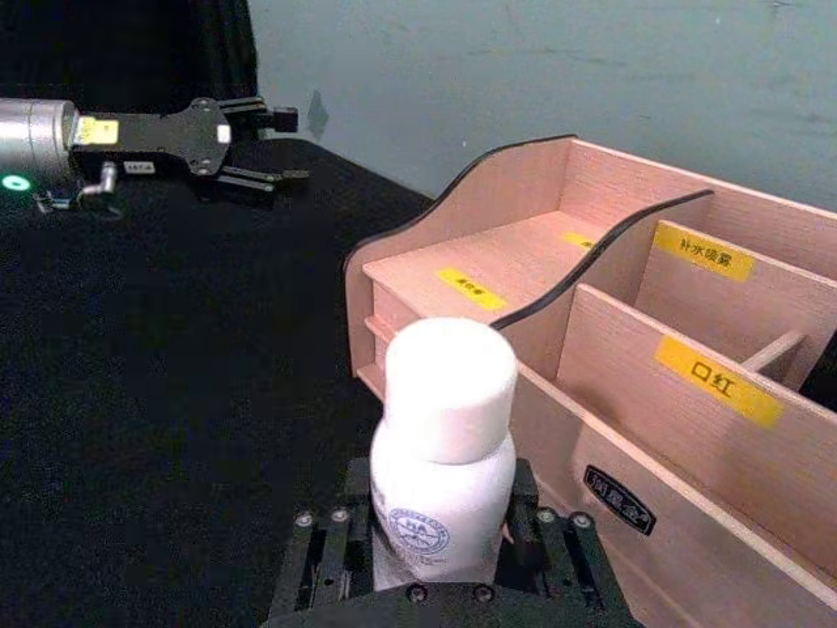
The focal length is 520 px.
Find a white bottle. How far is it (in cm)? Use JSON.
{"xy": [442, 448], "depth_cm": 12.3}
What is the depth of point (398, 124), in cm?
66.0
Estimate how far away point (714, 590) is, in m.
0.17
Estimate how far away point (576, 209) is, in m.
0.38
